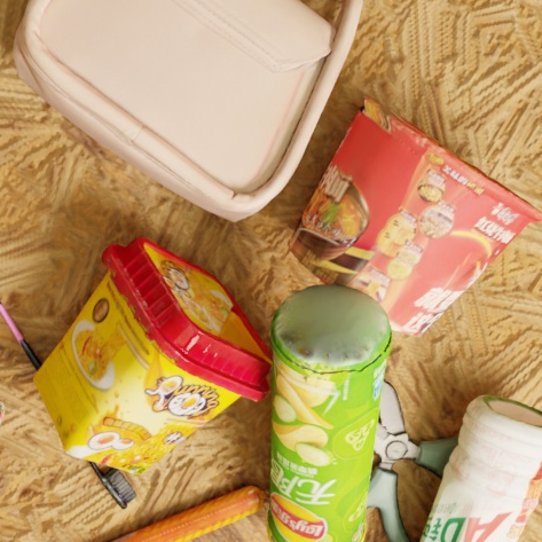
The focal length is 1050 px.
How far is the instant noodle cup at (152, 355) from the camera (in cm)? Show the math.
Endpoints: (46, 411), (233, 297)
Actual size ≈ 14.4 cm
Size in pixels = √((233 − 46)² + (411 − 297)²) = 219 px
Depth = focal length × actual size / size in pixels = 1050 × 14.4 / 219 = 69.0 cm
